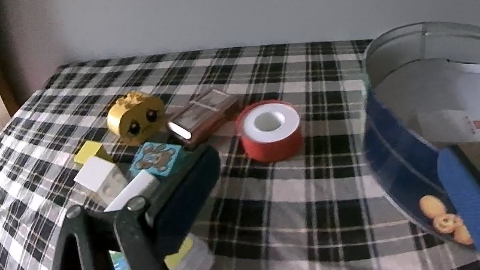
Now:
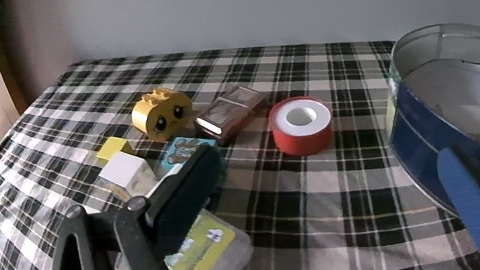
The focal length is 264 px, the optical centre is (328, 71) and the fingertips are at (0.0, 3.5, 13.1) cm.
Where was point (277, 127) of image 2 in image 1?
[244, 133]
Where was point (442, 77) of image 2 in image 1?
[424, 78]
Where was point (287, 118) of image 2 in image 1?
[255, 123]
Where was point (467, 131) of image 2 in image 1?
[443, 140]
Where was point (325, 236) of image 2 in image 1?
[287, 248]
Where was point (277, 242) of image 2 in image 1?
[238, 252]
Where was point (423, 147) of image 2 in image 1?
[393, 157]
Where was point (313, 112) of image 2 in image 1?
[282, 116]
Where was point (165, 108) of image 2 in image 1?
[138, 112]
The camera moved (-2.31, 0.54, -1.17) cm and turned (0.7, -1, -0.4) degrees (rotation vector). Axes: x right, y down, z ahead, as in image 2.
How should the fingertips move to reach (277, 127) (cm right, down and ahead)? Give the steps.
Match in image 1: (244, 133)
Lens distortion: too large to triangulate
Depth ~ 21.7 cm
Right of the camera ~ -4.3 cm
Down from the camera ~ 4.8 cm
Offset = (right, down, depth) - fingertips = (-4.3, 4.8, 21.7) - (0.0, 3.5, 13.1) = (-4.3, 1.3, 8.6) cm
If I closed now, would that point be between the fingertips? no
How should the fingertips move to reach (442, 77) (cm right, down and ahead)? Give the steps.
Match in image 1: (424, 78)
Lens distortion: too large to triangulate
Depth ~ 30.9 cm
Right of the camera ~ 14.4 cm
Down from the camera ~ 0.8 cm
Offset = (right, down, depth) - fingertips = (14.4, 0.8, 30.9) - (0.0, 3.5, 13.1) = (14.4, -2.7, 17.8) cm
If I closed now, would that point be between the fingertips? no
